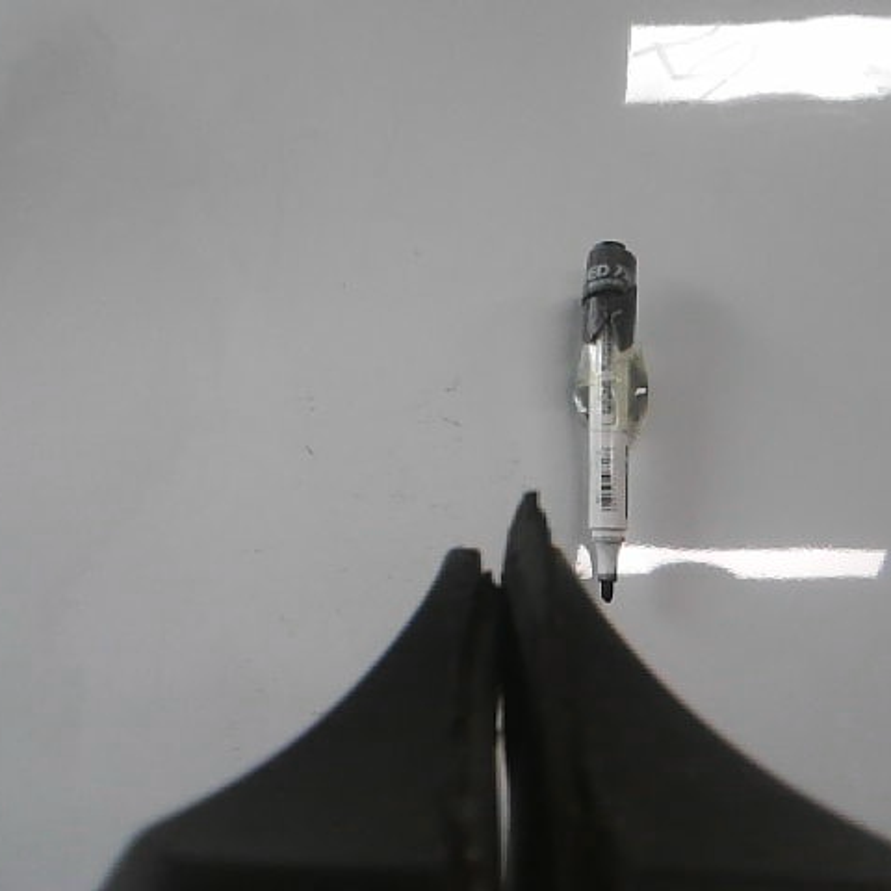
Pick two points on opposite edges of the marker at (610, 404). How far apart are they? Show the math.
True size ≈ 13.6 cm
Edge pixels: (610, 242), (610, 598)
Size in the image = 598 - 242 = 356 px
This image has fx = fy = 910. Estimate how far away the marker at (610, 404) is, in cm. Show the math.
Distance = focal length · true size / size in the image = 910 · 13.6 / 356 = 34.8 cm
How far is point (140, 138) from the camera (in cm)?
39.6
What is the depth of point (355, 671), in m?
0.345
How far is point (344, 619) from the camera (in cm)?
34.9
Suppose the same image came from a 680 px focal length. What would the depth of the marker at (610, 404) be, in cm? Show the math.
Distance = focal length · true size / size in the image = 680 · 13.6 / 356 = 26.0 cm
